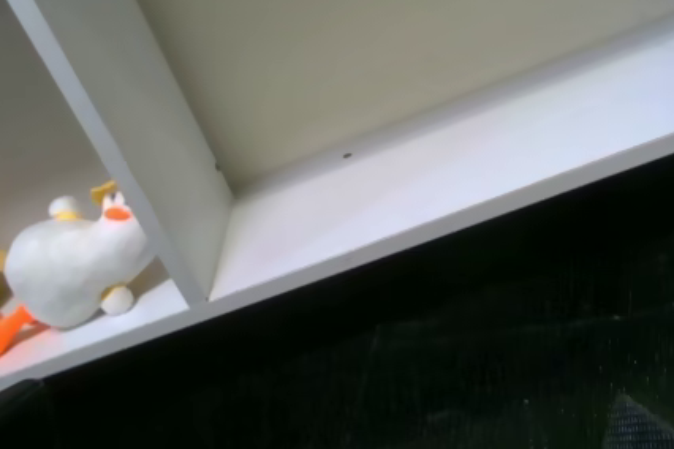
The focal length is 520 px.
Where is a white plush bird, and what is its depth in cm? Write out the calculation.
Position in the image: (76, 260)
Edges: (32, 225), (69, 326)
Size in pixels = √((69 − 32)² + (326 − 225)²) = 108 px
True size ≈ 7.4 cm
Distance = focal length × true size ÷ size in pixels = 520 × 7.4 ÷ 108 = 35.6 cm
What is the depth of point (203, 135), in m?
0.466
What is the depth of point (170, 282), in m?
0.365
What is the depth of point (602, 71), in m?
0.404
